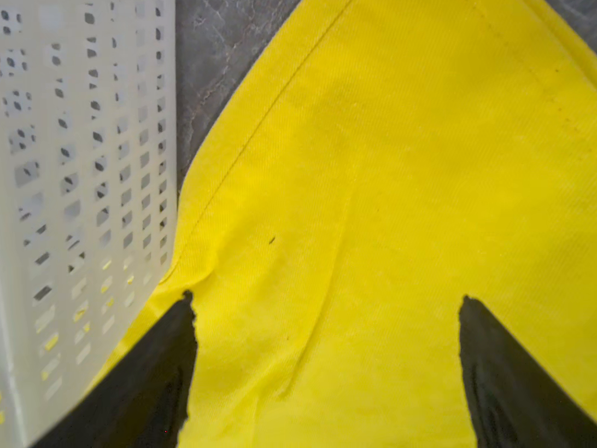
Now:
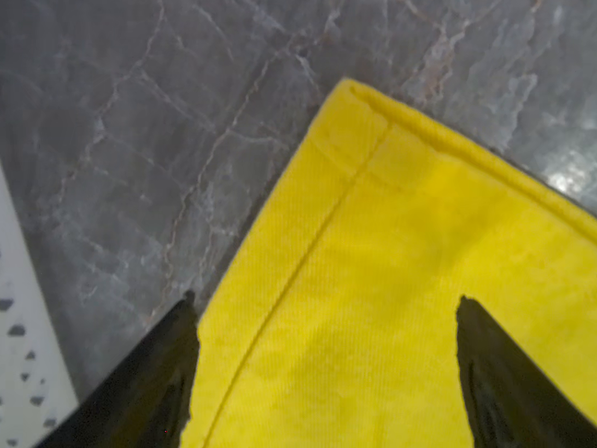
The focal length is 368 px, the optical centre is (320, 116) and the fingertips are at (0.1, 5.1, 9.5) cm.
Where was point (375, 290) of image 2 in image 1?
[383, 52]
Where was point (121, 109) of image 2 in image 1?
out of view
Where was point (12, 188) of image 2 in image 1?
out of view
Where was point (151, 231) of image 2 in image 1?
out of view
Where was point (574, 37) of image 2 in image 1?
out of view
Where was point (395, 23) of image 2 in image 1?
out of view
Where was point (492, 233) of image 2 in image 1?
[479, 14]
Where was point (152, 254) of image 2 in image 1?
out of view
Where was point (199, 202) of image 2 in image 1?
out of view
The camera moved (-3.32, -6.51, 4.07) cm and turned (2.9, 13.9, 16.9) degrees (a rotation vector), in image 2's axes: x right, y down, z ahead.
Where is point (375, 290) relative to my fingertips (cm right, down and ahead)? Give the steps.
In image 1: (383, 52)
Lens distortion: small, but non-square pixels can throw off triangulation
Estimated depth ≈ 11.0 cm
Right of the camera ≈ 1.7 cm
Down from the camera ≈ 4.8 cm
Offset = (right, down, depth) − fingertips = (1.7, 4.8, 11.0) − (0.1, 5.1, 9.5) = (1.6, -0.3, 1.5) cm
If I closed now, would that point be between the fingertips? maybe
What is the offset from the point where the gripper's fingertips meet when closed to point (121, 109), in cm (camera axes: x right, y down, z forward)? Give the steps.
In image 1: out of view, so can't triangulate
Estimated depth ≈ 10.6 cm
Right of the camera = (x − centre x) × depth ÷ focal length = (121 − 320) × 10.6 ÷ 368 = -5.7 cm
Down from the camera = (y − centre y) × depth ÷ focal length = (109 − 116) × 10.6 ÷ 368 = -0.2 cm
Offset = (right, down, depth) − fingertips = (-5.7, -0.2, 10.6) − (0.1, 5.1, 9.5) = (-5.8, -5.3, 1.1) cm
If I closed now, would that point be between the fingertips? no
